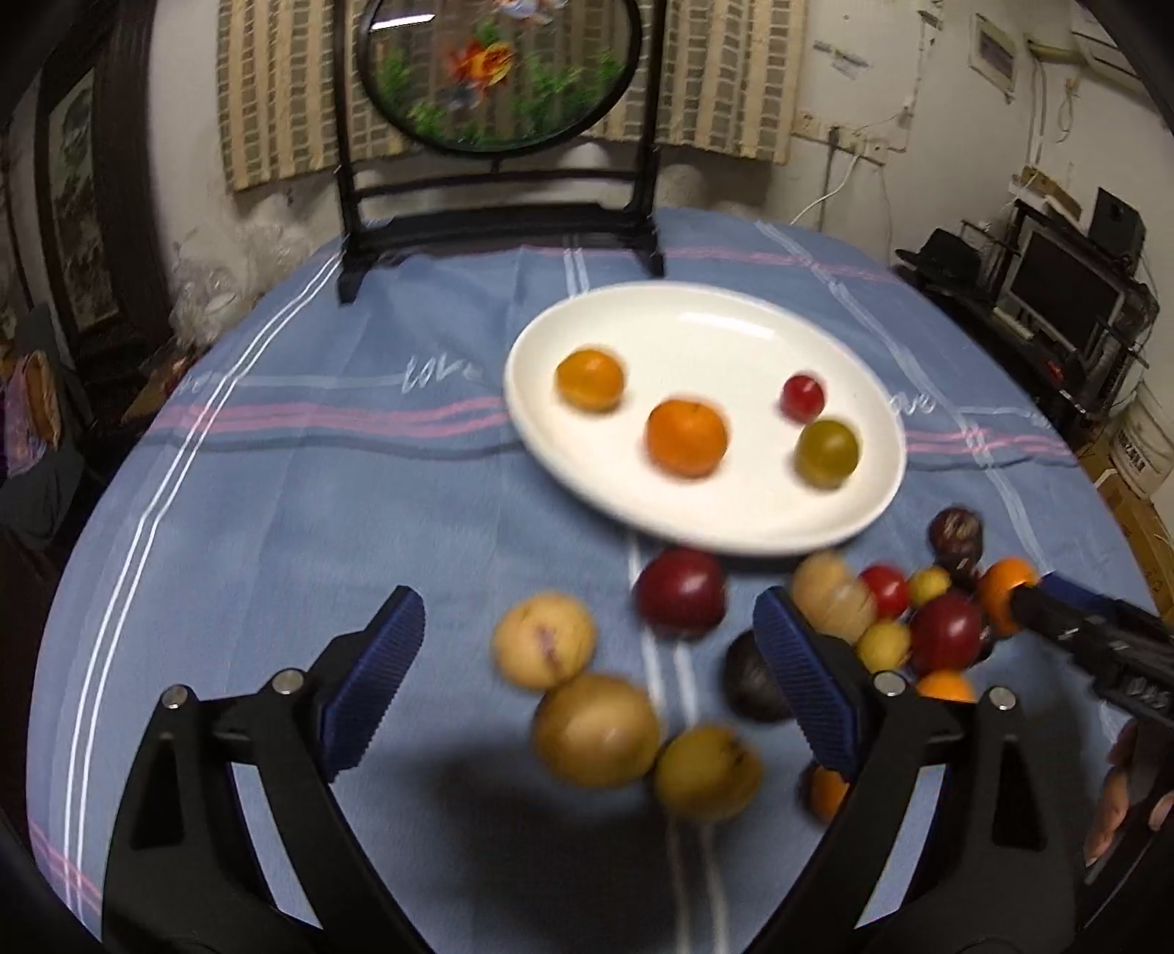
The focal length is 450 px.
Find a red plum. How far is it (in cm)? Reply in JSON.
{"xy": [682, 592], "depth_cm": 16.3}
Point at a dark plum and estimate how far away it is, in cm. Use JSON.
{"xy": [756, 679], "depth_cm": 14.7}
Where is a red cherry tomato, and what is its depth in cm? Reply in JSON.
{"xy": [802, 397], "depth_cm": 26.0}
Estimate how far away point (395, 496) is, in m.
0.223
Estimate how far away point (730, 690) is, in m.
0.149
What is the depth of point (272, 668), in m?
0.150
